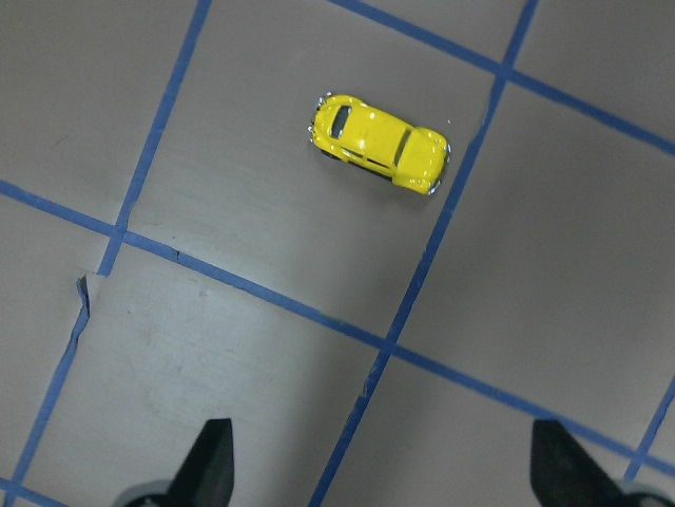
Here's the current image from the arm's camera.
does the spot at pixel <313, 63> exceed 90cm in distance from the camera no
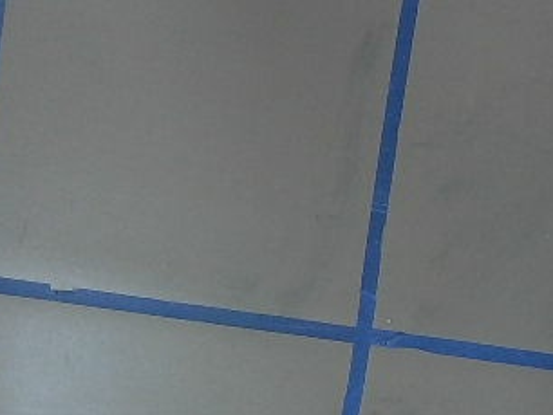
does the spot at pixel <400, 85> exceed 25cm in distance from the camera yes
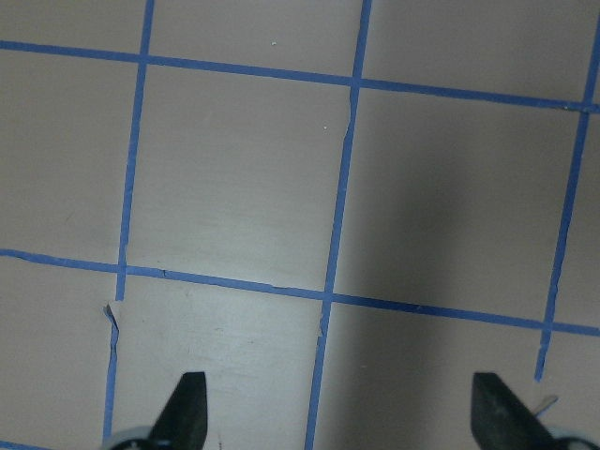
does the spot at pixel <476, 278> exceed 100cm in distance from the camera no
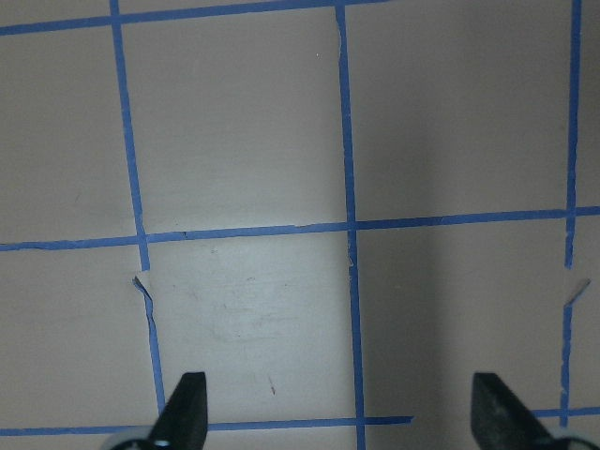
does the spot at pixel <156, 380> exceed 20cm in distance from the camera yes
